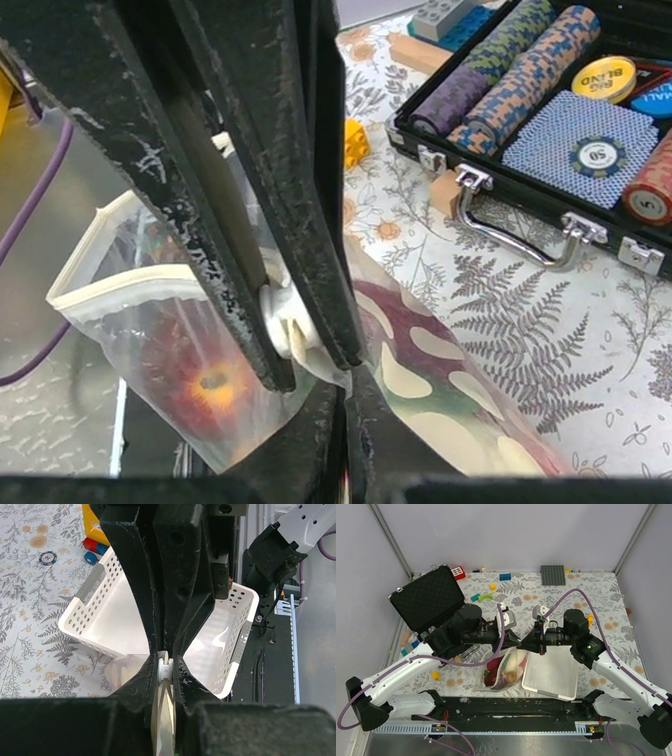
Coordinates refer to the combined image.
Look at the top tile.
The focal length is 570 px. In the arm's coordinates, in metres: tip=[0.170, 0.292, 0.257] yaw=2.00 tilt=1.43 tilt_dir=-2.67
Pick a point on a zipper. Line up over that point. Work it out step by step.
Zipper: pixel (291, 318)
Where the gripper would land: (347, 375)
Offset right in the image: about 0.002 m
Offset up in the image: about -0.008 m (as if seen from straight overhead; perspective puts the point's pixel above the landing spot)
Image right, in the arm's axes = (cos(yaw), sin(yaw)) = (cos(2.00), sin(2.00)) = (-0.416, 0.909)
Image up, in the arm's axes = (-sin(yaw), cos(yaw)) = (-0.909, -0.416)
Move = offset right * image right + offset up * image up = 0.002 * (-0.416, 0.909) + (-0.008) * (-0.909, -0.416) = (0.006, 0.005) m
Target = tip + move = (0.170, 0.292) + (0.006, 0.005) = (0.176, 0.297) m
Distance to move = sqrt(0.006^2 + 0.005^2) = 0.008 m
Lined up to begin with (within 0.02 m)? 0.008 < 0.02, so yes
